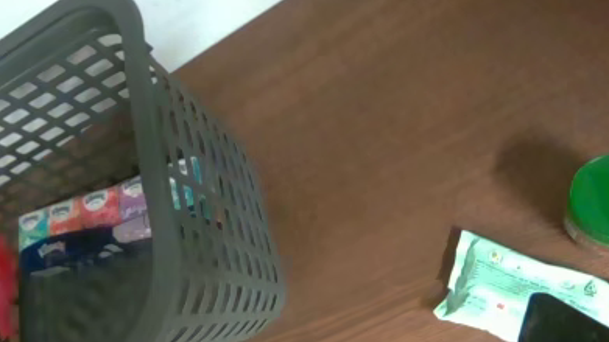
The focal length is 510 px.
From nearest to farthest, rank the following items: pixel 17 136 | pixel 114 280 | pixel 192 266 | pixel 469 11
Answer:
pixel 192 266 → pixel 17 136 → pixel 469 11 → pixel 114 280

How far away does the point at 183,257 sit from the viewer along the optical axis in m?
0.29

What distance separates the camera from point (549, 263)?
0.47m

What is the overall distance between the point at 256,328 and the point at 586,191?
0.31 meters

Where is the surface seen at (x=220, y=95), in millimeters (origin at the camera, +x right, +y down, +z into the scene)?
(-112, -100, 660)

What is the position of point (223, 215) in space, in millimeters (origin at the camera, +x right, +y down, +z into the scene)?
(-68, 37, 420)

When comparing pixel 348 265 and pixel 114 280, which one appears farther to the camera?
pixel 114 280

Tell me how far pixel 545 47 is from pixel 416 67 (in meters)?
0.13

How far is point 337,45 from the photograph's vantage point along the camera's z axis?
614 millimetres

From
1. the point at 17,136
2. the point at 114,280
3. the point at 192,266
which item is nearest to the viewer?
the point at 192,266

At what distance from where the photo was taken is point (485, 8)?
556 mm

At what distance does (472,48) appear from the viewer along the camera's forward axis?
0.55 meters

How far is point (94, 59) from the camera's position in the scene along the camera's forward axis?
0.44 m

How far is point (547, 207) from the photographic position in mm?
481

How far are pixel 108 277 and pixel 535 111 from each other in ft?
1.68

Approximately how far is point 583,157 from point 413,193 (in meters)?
0.16

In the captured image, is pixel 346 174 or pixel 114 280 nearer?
pixel 346 174

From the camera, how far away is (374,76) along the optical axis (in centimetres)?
58.3

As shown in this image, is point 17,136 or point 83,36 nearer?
point 83,36

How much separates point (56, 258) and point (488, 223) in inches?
18.57

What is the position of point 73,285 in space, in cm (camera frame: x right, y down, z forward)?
(-29.2, 14.5, 62.7)

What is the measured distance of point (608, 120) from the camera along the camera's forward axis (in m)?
0.48

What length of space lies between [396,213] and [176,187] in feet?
0.89
